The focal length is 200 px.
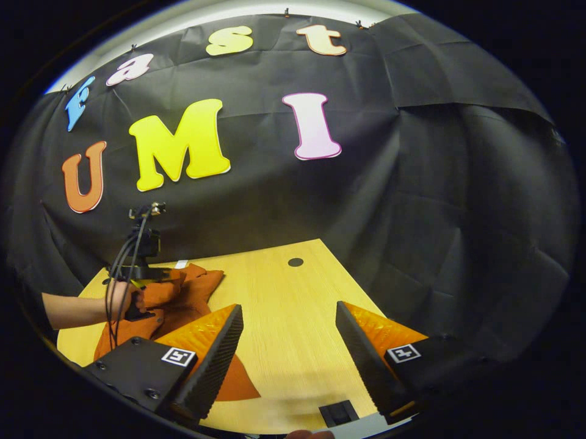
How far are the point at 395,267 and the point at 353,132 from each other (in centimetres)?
68.1

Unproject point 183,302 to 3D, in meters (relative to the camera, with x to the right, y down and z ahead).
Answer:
(-0.315, 0.271, 0.451)

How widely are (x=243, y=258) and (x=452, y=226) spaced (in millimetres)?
804

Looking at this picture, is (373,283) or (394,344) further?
(373,283)

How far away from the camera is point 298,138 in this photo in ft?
2.035

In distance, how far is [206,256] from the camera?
74.6 cm

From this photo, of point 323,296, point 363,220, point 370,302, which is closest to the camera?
point 370,302

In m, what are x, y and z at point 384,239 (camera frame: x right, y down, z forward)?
(0.430, 0.103, 0.838)

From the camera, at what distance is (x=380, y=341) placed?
0.081m

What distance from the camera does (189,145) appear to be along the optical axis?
534 mm

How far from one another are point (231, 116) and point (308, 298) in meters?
0.678

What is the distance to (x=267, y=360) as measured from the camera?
29.3cm

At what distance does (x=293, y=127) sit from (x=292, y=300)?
61.9 centimetres

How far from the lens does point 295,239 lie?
0.809 meters

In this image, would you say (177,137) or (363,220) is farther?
(363,220)

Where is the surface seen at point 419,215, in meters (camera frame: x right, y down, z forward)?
(0.510, -0.021, 0.668)

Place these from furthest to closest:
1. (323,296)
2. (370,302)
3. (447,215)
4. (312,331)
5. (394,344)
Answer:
(447,215) > (323,296) > (370,302) > (312,331) > (394,344)

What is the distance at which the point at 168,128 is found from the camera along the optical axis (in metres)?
0.493

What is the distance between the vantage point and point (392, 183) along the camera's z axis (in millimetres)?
753

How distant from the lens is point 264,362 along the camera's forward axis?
28.6cm

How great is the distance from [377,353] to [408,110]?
0.917 meters

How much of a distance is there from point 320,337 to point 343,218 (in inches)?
21.82

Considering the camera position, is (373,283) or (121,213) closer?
(121,213)
